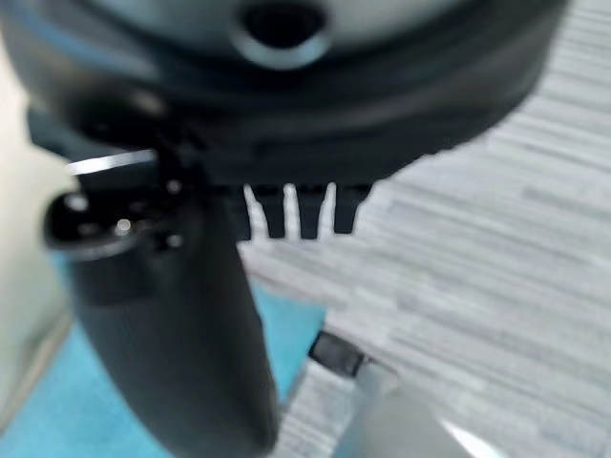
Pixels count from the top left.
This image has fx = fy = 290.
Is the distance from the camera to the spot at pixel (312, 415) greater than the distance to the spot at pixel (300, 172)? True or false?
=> True
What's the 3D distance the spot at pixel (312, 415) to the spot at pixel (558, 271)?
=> 22.0 in
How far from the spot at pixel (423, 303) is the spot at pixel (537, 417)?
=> 10.2 in
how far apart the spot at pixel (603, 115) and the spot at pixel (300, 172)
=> 37.6 in
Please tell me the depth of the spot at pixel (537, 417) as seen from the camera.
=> 19.8 in
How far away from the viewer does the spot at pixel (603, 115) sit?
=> 25.9 in
